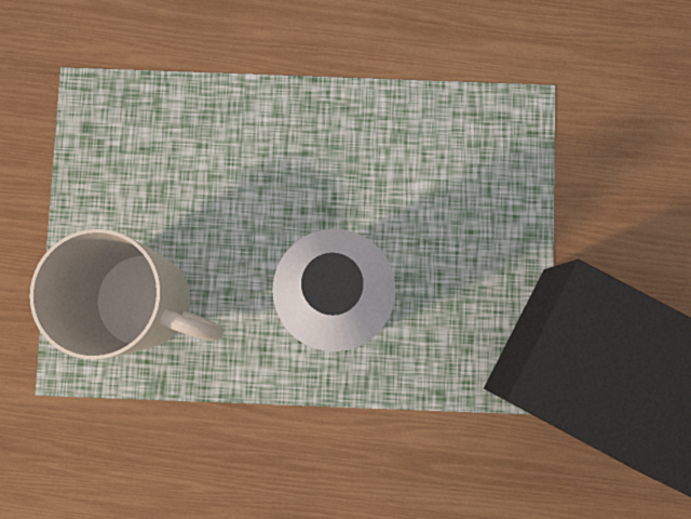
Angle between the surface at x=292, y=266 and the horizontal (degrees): 59
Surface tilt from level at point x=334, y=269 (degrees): 0
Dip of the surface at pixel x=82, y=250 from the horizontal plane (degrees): 88
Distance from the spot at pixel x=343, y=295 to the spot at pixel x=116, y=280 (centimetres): 23.8
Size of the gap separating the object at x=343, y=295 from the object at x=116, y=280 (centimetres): 4.2
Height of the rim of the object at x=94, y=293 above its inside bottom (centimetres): 9.8
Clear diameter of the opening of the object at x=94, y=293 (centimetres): 7.2
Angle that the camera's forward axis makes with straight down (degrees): 6
